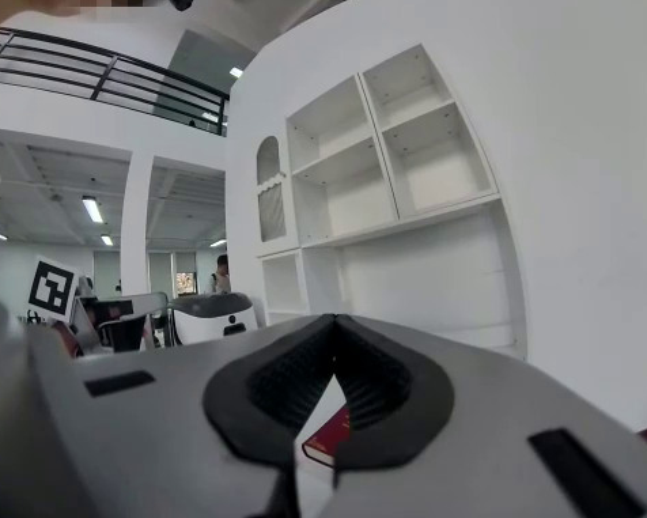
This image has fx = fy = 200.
the spot at pixel (230, 226) depth	1.86 m.
the spot at pixel (201, 231) depth	4.75 m.
the spot at pixel (417, 241) depth	0.79 m.
the spot at pixel (238, 56) depth	2.47 m.
the spot at pixel (230, 264) depth	1.90 m.
